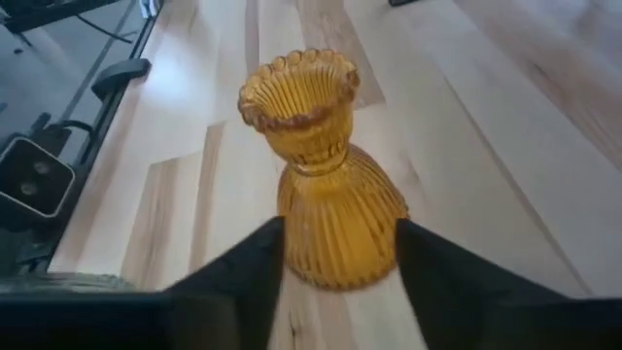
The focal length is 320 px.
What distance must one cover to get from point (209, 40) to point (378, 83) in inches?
8.14

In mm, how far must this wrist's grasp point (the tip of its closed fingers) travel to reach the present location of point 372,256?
26

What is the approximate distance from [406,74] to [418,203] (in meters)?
0.108

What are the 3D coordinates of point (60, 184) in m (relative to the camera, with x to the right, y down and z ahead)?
(-0.172, 0.005, 0.216)

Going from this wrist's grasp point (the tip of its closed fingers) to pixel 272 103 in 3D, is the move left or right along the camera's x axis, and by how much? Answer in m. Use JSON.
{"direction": "left", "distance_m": 0.023}

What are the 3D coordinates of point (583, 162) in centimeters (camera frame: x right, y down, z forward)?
(13.5, -0.7, 15.6)

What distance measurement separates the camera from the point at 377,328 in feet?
0.441

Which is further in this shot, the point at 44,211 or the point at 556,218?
the point at 44,211

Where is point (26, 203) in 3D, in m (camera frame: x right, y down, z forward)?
(-0.174, 0.016, 0.192)

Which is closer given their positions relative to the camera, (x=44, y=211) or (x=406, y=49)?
(x=44, y=211)

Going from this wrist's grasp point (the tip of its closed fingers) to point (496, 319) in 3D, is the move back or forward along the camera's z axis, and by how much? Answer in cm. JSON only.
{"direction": "back", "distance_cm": 5.4}

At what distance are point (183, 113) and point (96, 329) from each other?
0.253 meters

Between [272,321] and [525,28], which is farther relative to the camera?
[525,28]

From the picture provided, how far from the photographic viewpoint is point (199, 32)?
14.04 inches

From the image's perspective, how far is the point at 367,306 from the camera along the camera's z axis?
0.140m

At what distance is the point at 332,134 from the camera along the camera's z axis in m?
0.096

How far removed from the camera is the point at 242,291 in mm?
61

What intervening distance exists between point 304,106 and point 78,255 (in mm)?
184

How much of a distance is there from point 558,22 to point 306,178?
234 millimetres

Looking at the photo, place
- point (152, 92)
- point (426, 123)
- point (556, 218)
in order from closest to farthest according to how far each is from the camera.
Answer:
point (556, 218) → point (426, 123) → point (152, 92)

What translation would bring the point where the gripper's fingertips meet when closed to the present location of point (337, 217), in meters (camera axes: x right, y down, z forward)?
(-0.001, -0.003, 0.011)

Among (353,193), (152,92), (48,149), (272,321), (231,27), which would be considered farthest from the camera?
(231,27)

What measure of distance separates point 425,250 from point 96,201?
9.02 inches

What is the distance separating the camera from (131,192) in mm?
220

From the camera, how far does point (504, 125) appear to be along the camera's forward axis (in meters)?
0.181

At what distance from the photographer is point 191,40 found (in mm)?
348

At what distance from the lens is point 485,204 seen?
0.511 ft
